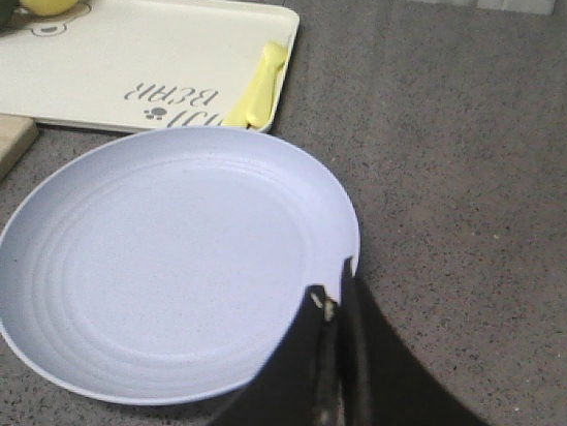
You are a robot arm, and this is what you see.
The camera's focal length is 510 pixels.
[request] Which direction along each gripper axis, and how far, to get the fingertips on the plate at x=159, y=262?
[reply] 0.120 meters left / 0.103 meters down / 0.211 meters forward.
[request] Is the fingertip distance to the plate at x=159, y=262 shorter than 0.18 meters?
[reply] No.
